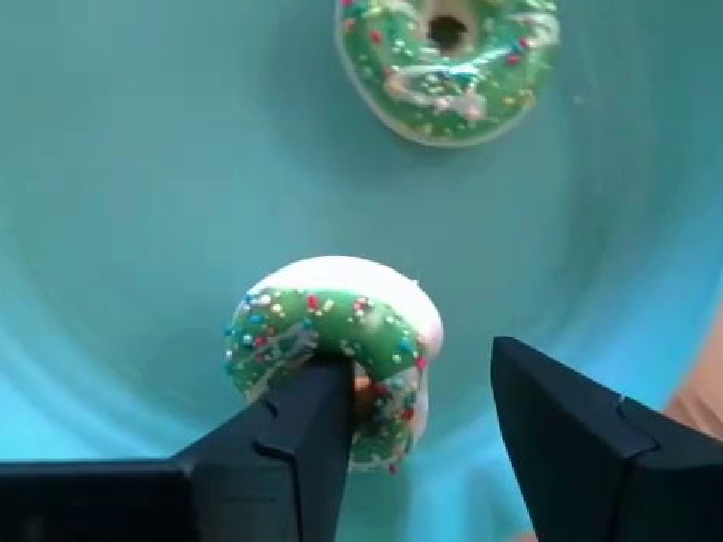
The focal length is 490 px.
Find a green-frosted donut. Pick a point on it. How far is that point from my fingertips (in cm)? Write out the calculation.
Where the fingertips would meet: at (432, 356), depth ≈ 10.9 cm
Green-frosted donut: at (448, 100), depth ≈ 9.9 cm
Forward = object depth - fingertip depth = 9.9 - 10.9 = -1.0 cm
Right of the fingertips ≈ 0.2 cm
Down from the fingertips ≈ -5.4 cm
Distance = √(forward² + right² + down²) = √((-1.0)² + 0.2² + (-5.4)²) = 5.5 cm
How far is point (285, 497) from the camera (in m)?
0.055
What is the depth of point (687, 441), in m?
0.061
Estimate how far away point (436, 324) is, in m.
0.099
